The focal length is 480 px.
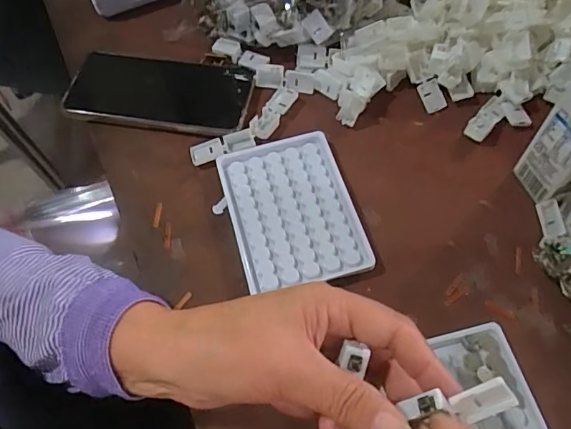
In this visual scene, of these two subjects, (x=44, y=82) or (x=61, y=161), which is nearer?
(x=44, y=82)

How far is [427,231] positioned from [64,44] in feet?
1.401

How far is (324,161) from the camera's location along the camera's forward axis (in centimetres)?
40.4

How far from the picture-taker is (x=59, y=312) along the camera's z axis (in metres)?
0.263

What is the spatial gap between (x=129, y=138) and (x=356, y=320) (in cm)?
28.2

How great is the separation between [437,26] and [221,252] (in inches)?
11.38

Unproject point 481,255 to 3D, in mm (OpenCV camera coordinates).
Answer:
(152, 31, 367)

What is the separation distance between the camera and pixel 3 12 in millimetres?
756

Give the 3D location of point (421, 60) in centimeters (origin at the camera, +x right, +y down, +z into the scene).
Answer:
(12.7, -14.3, 44.2)

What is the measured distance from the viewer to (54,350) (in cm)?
26.3

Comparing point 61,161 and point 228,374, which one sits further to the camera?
point 61,161

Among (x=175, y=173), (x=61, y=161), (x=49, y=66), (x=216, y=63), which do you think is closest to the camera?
(x=175, y=173)

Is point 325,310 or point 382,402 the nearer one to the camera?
point 382,402

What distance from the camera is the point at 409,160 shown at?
41.2 centimetres

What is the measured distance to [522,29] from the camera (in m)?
0.421

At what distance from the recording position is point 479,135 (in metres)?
0.416

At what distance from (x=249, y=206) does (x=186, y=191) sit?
5.8cm

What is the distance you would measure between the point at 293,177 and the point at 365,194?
0.061 m

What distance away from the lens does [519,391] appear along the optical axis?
31.6 centimetres

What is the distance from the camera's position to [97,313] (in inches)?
10.04

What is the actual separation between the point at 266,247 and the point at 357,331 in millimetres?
132

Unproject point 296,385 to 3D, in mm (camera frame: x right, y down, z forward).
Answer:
(5, 80, 224)

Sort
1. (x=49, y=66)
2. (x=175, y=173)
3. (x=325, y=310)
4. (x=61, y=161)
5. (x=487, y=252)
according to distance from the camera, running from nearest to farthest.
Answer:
(x=325, y=310) → (x=487, y=252) → (x=175, y=173) → (x=49, y=66) → (x=61, y=161)
